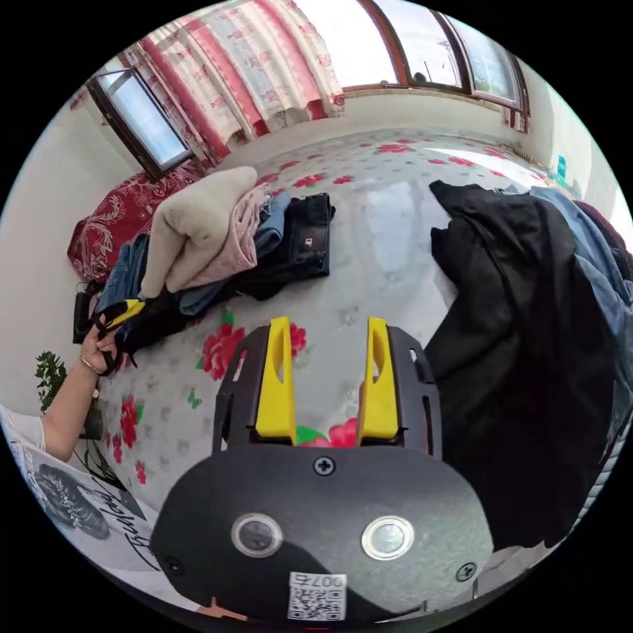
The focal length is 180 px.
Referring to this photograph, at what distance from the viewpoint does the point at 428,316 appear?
0.268m

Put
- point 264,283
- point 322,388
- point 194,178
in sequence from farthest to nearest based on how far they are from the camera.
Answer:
point 194,178 → point 264,283 → point 322,388

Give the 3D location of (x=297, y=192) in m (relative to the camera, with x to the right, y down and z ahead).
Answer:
(-0.085, -0.513, 0.611)

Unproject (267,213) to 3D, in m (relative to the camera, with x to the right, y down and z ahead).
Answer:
(-0.097, -0.205, 0.299)

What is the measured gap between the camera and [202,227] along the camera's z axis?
9.33 inches

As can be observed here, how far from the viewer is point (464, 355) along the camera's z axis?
20.8cm

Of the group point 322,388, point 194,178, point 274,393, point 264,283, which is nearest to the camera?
point 274,393

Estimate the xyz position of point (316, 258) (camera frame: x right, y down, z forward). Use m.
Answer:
(-0.006, -0.123, 0.327)

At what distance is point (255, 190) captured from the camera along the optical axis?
293 millimetres

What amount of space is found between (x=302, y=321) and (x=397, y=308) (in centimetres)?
17.0

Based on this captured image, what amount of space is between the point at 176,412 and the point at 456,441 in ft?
1.739

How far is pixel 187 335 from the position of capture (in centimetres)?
43.1

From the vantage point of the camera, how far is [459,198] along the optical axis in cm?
34.0

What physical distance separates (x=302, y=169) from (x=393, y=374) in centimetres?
105.9

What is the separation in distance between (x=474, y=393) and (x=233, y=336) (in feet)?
1.449

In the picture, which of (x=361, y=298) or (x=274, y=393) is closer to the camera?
(x=274, y=393)

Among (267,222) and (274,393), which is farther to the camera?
(267,222)

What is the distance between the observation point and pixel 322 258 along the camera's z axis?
13.16 inches

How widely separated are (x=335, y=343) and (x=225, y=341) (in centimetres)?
24.7

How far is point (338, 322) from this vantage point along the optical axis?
0.313 m

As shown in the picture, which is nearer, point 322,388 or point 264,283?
point 322,388

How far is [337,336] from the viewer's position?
0.993 feet

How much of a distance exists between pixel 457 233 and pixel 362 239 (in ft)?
0.685
